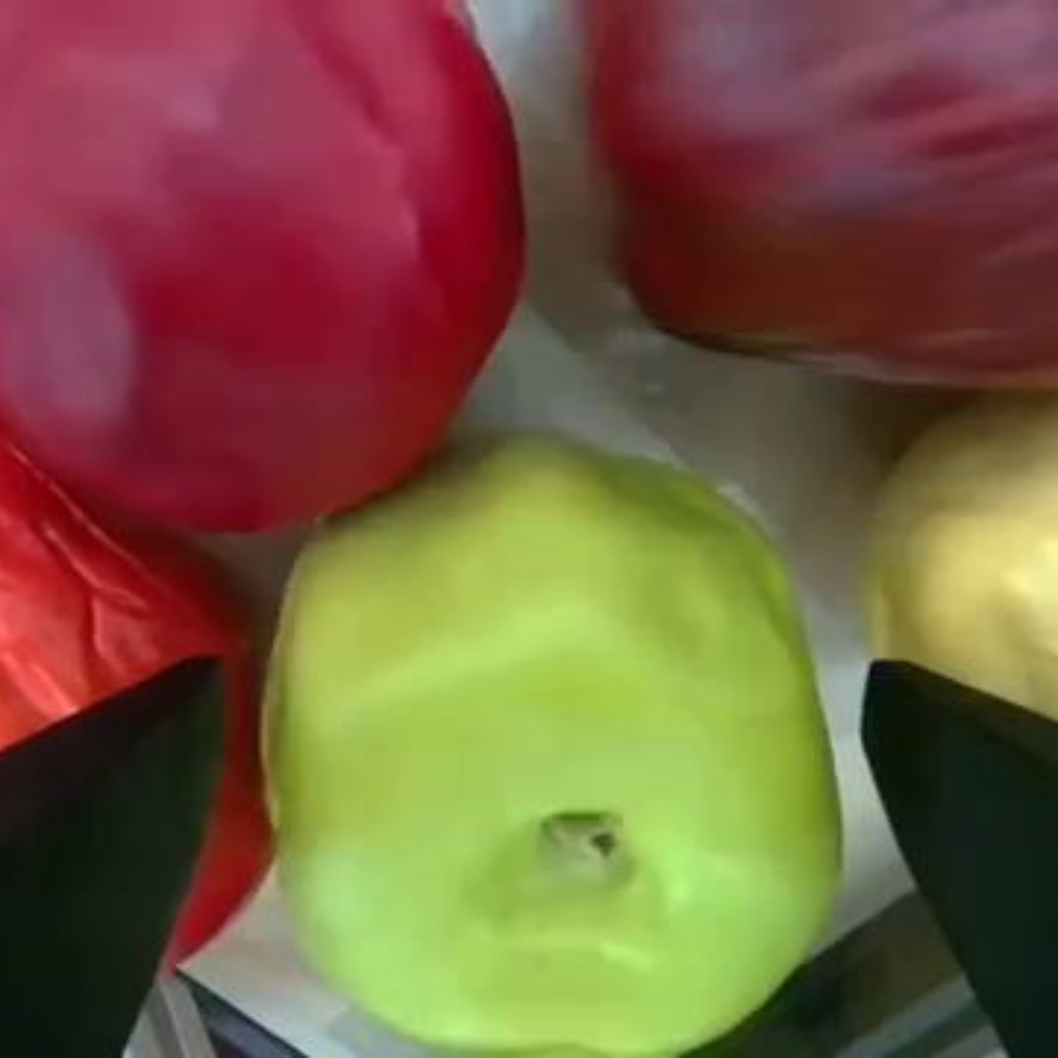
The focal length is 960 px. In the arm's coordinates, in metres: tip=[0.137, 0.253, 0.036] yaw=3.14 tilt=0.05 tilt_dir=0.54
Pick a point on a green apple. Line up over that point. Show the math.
Green apple: at (553, 792)
Spot straight below the gripper: (553, 694)
Error right in the image ≈ 0.000 m
Error up in the image ≈ -0.001 m
Image right, in the arm's axes = (cos(yaw), sin(yaw)) = (cos(3.14), sin(3.14)) = (-1.000, 0.002)
Image up, in the arm's axes = (-sin(yaw), cos(yaw)) = (-0.002, -1.000)
Move = error right × image right + error up × image up = 0.000 × (-1.000, 0.002) + (-0.001) × (-0.002, -1.000) = (0.000, 0.001) m
New position = tip + move = (0.137, 0.253) + (0.000, 0.001) = (0.137, 0.254) m
Distance to move = √(0.000² + 0.001²) = 0.001 m
Already lined up (within 0.02 m)? 0.001 < 0.02, so yes
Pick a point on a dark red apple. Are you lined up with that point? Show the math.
Dark red apple: at (207, 216)
Spot straight below the gripper: (553, 694)
Error right in the image ≈ -0.032 m
Error up in the image ≈ 0.052 m
Image right, in the arm's axes = (cos(yaw), sin(yaw)) = (cos(3.14), sin(3.14)) = (-1.000, 0.002)
Image up, in the arm's axes = (-sin(yaw), cos(yaw)) = (-0.002, -1.000)
Move = error right × image right + error up × image up = -0.032 × (-1.000, 0.002) + 0.052 × (-0.002, -1.000) = (0.032, -0.052) m
New position = tip + move = (0.137, 0.253) + (0.032, -0.052) = (0.169, 0.201) m
Distance to move = √(0.032² + (-0.052)²) = 0.061 m
Lined up (within 0.02 m)? 0.061 ≥ 0.02, so no
